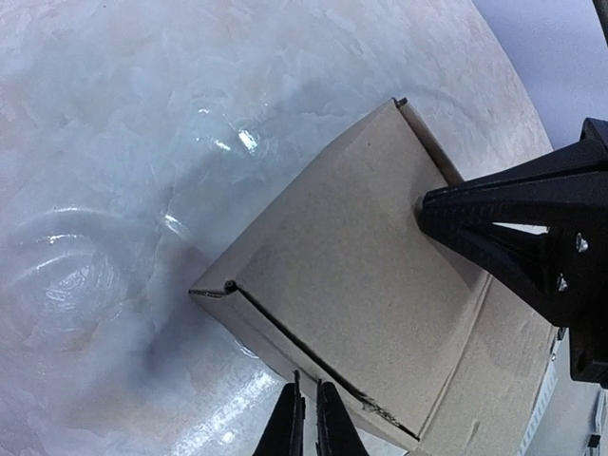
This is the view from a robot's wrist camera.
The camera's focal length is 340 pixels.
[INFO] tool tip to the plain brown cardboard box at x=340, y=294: 1.3 inches.
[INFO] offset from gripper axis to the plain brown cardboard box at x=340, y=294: Right 0.4 inches / up 0.9 inches.
